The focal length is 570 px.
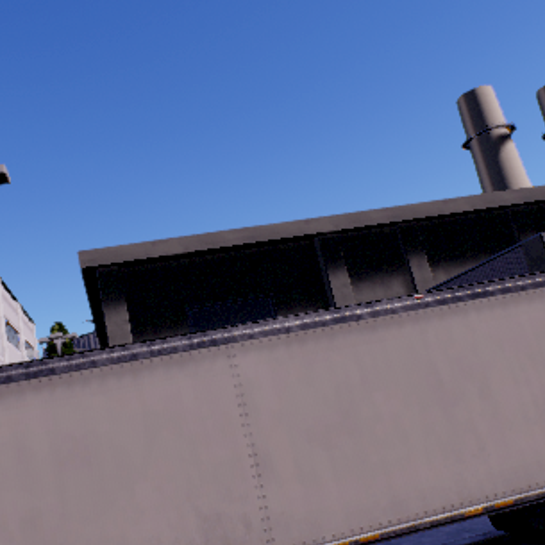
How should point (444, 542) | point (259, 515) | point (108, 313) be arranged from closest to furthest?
1. point (259, 515)
2. point (444, 542)
3. point (108, 313)

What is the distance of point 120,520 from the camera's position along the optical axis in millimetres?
6182

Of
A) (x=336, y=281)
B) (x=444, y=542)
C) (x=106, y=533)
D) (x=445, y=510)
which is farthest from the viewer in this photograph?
(x=336, y=281)

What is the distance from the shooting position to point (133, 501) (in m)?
6.27

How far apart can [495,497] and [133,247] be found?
1888 cm

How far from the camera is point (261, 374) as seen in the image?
707 cm

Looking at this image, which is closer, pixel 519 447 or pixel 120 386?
pixel 120 386

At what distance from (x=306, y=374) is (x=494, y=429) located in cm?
254

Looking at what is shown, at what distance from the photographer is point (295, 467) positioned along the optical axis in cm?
686

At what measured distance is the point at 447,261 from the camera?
1106 inches

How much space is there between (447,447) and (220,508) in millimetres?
2965

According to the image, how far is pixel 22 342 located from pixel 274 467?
40.6 meters

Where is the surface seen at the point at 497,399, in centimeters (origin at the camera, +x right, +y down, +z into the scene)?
(287, 167, 778)

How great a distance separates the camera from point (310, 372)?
7.24 m

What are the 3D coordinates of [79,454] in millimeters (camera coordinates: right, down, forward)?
(-2225, 2098, 6263)

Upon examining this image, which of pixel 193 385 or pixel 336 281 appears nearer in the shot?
pixel 193 385

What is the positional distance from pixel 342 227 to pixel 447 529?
17077 millimetres

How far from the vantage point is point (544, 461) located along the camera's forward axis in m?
7.68

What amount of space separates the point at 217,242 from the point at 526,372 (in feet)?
58.7

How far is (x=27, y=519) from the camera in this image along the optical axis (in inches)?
234

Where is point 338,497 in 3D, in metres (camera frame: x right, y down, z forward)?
(0.75, 2.71, 6.88)

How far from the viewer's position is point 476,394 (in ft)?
25.3

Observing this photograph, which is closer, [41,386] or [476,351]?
[41,386]
